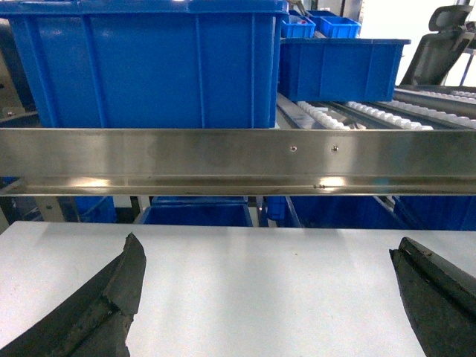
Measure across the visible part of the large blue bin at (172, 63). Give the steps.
Physical size ≈ 32.6 cm
Edges: (23, 63), (277, 63)
Size in pixels = 277 - 23 = 254 px
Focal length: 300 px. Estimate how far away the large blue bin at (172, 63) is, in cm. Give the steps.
Depth = focal length * physical size / size in pixels = 300 * 32.6 / 254 = 38.5 cm
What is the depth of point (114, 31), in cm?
35.8
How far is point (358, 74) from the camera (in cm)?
87.7
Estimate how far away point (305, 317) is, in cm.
37.3
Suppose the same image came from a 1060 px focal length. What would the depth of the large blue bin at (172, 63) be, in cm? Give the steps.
Depth = focal length * physical size / size in pixels = 1060 * 32.6 / 254 = 136.0 cm
